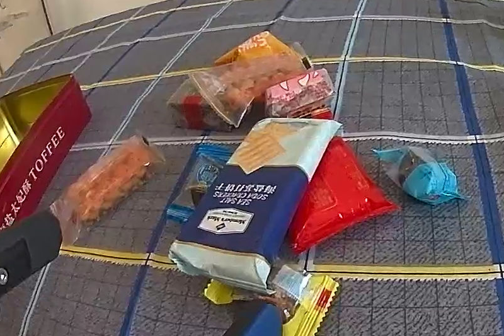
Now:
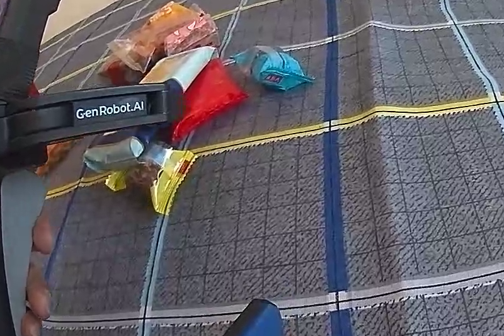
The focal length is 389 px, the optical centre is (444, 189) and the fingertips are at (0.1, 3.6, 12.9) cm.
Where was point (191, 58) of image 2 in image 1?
[314, 137]
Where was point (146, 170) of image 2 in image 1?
[276, 301]
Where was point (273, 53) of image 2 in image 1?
[431, 162]
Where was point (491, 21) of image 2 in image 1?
out of view
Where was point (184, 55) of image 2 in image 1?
[300, 125]
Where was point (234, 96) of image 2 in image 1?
[376, 204]
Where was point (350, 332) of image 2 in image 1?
out of view
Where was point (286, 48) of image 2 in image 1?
[422, 138]
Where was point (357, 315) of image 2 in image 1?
out of view
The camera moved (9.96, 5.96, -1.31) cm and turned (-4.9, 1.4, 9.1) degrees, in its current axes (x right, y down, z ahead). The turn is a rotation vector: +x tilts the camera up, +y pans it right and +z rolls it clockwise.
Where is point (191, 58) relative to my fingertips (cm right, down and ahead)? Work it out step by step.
Same point in image 1: (314, 137)
Lens distortion: too large to triangulate
Estimated depth ≈ 23.1 cm
Right of the camera ≈ -18.8 cm
Down from the camera ≈ -9.7 cm
From the fingertips = (right, down, depth) − fingertips = (-18.8, -9.7, 23.1) − (0.1, 3.6, 12.9) = (-18.9, -13.3, 10.2) cm
Is that point where the fingertips would close? no
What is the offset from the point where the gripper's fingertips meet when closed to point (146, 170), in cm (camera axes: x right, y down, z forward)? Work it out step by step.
Same point in image 1: (276, 301)
Lens distortion: too large to triangulate
Estimated depth ≈ 17.5 cm
Right of the camera ≈ -17.2 cm
Down from the camera ≈ -1.1 cm
From the fingertips = (right, down, depth) − fingertips = (-17.2, -1.1, 17.5) − (0.1, 3.6, 12.9) = (-17.3, -4.7, 4.6) cm
Is that point where the fingertips would close? no
